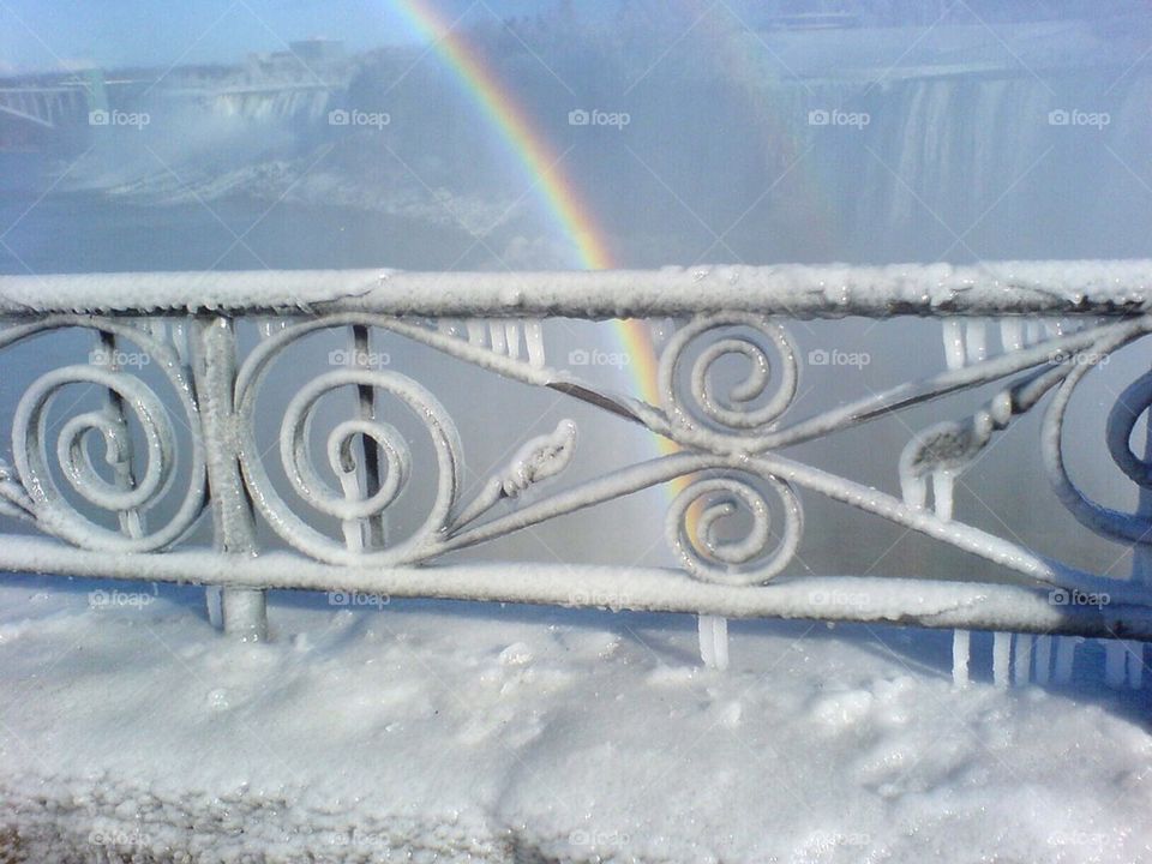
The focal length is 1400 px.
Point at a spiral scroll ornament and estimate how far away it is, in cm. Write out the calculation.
Location: (347, 467)
Opposite edges: (241, 448), (460, 484)
Span in pixels = sqrt((460 - 241)**2 + (484 - 448)**2) = 222 px
Actual span ~ 31.6 cm
Depth = focal length * actual span / span in pixels = 1400 * 31.6 / 222 = 199.3 cm
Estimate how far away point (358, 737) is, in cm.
194.4
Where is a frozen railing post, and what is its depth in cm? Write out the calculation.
Location: (226, 469)
Opposite edges: (209, 316), (247, 637)
Span in pixels = sqrt((247 - 209)**2 + (637 - 316)**2) = 323 px
Actual span ~ 47.6 cm
Depth = focal length * actual span / span in pixels = 1400 * 47.6 / 323 = 206.3 cm
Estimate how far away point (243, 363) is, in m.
2.047
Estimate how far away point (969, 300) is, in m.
1.736
